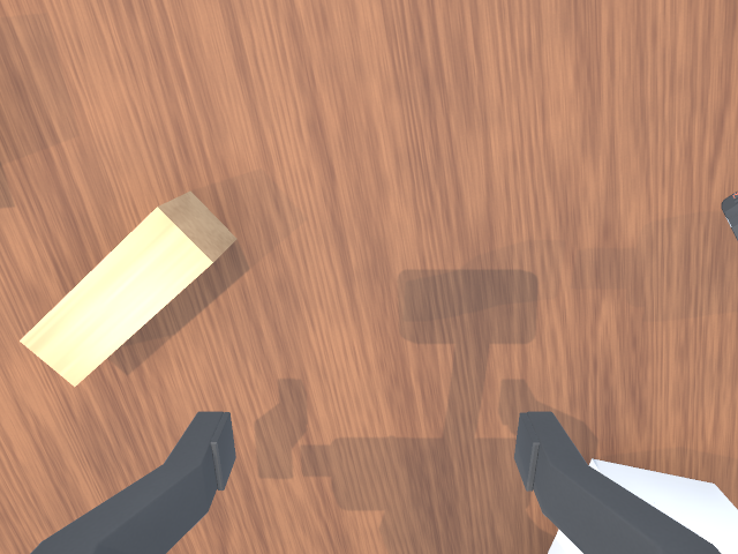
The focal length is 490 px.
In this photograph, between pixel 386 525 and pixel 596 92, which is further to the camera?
pixel 386 525

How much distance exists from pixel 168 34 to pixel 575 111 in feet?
0.535

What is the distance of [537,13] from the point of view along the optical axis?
0.187 m

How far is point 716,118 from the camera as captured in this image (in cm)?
19.8

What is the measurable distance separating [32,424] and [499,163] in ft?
0.858

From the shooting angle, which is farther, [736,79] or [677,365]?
[677,365]

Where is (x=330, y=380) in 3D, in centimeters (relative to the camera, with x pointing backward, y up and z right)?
(-24.1, -5.0, -1.9)

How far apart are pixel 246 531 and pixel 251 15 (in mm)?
257

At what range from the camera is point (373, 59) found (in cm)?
19.3

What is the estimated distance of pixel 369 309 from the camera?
228 millimetres

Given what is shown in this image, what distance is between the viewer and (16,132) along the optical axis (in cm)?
20.4

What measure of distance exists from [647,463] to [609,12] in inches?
8.46

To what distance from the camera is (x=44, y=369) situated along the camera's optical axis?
0.241m

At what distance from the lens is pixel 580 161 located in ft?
0.672

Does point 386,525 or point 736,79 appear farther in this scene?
point 386,525

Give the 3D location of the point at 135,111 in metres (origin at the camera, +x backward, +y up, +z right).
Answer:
(-0.200, 0.067, -0.095)

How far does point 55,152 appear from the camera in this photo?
0.206 metres

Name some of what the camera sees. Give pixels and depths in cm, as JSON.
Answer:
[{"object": "block", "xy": [129, 286], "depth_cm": 18.9}]
